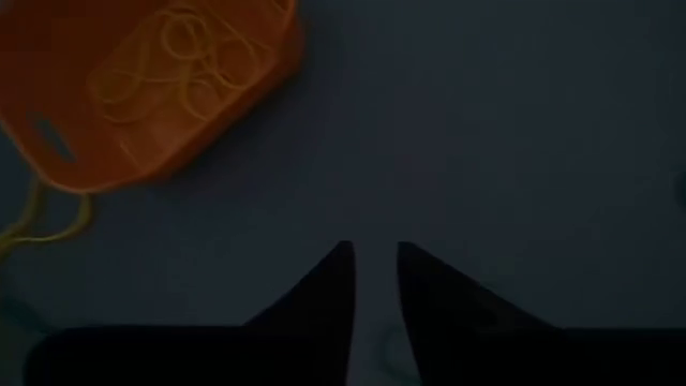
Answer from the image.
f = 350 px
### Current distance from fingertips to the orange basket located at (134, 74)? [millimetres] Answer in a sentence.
Measured from the fingertips, the orange basket located at (134, 74) is 203 millimetres away.

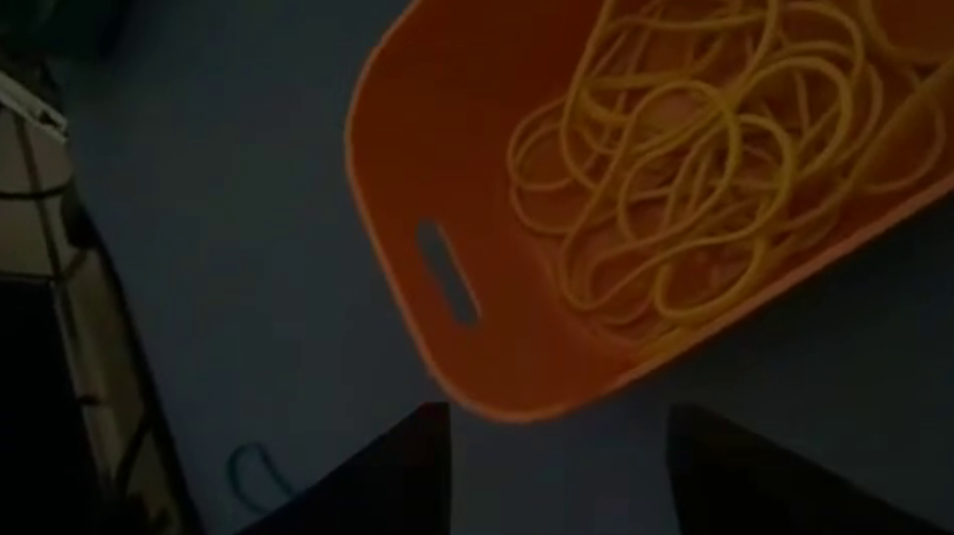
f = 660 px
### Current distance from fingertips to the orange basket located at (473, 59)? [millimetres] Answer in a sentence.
Measured from the fingertips, the orange basket located at (473, 59) is 110 millimetres away.

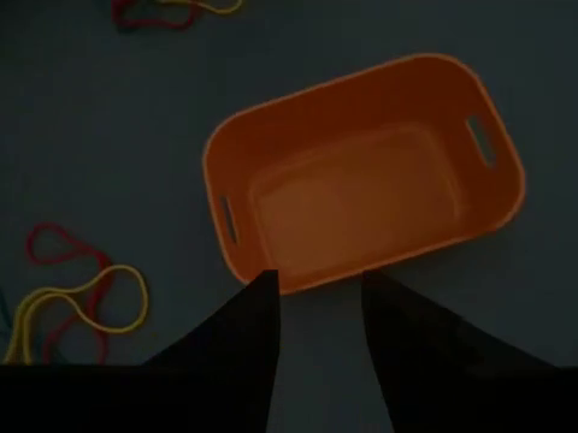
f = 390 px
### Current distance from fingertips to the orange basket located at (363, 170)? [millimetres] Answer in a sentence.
Measured from the fingertips, the orange basket located at (363, 170) is 165 millimetres away.

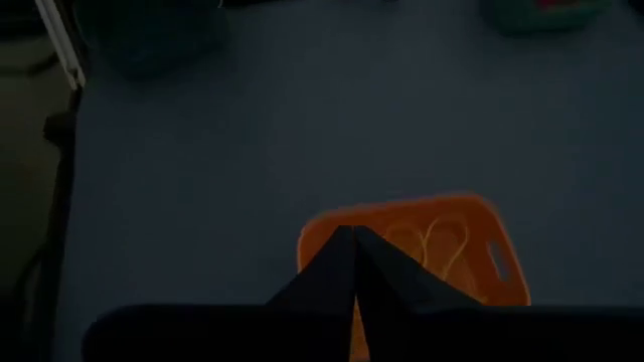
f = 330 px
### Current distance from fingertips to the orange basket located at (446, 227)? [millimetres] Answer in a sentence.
Measured from the fingertips, the orange basket located at (446, 227) is 195 millimetres away.

